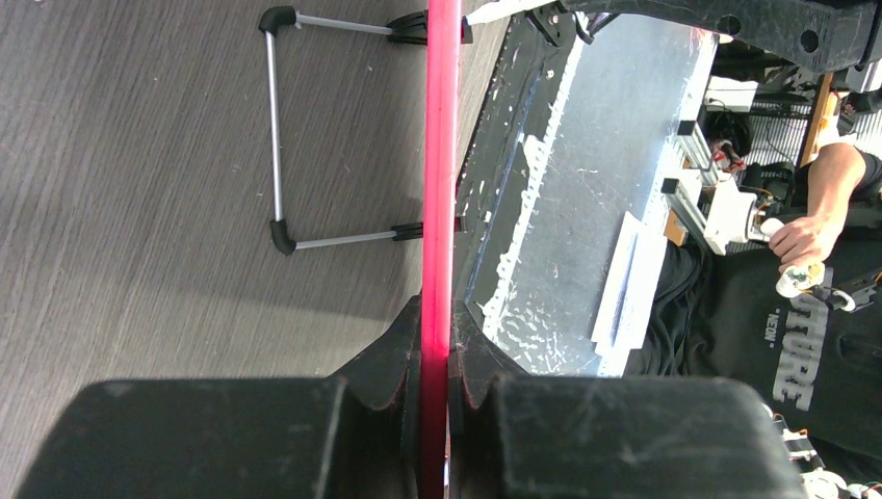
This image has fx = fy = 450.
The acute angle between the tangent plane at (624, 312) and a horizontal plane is 3°.
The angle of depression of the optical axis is 43°.
